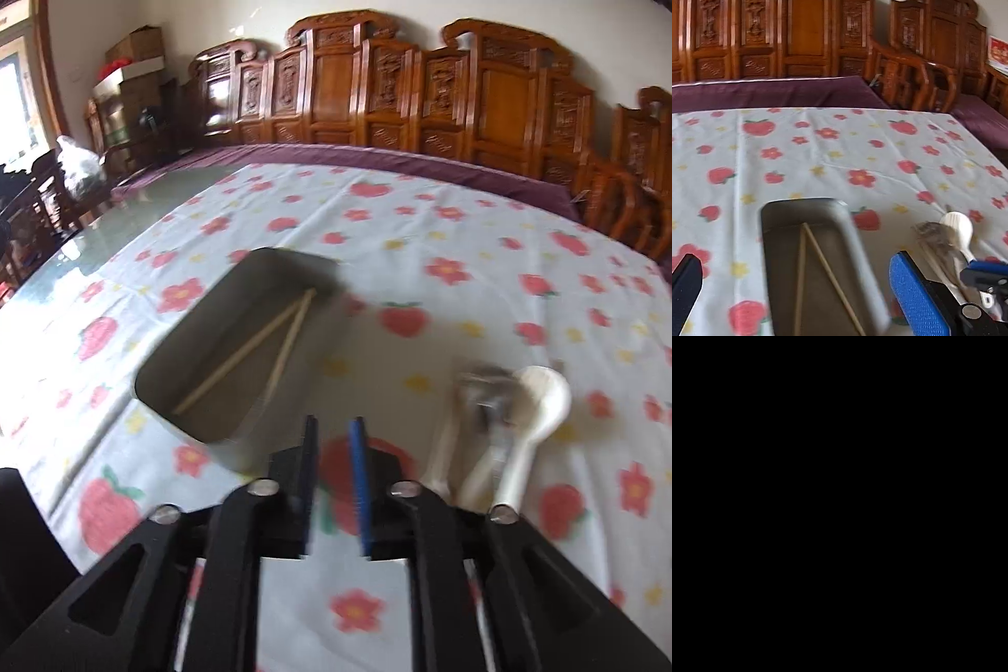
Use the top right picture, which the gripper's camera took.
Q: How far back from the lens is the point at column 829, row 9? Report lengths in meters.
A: 1.23 meters
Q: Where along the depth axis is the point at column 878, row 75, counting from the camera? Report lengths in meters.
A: 1.29 meters
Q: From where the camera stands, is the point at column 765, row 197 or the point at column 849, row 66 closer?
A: the point at column 765, row 197
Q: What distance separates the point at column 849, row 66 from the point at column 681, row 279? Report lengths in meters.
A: 1.41 meters
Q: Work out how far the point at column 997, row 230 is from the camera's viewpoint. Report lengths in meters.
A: 0.47 meters
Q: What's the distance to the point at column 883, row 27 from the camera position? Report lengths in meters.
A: 1.39 meters
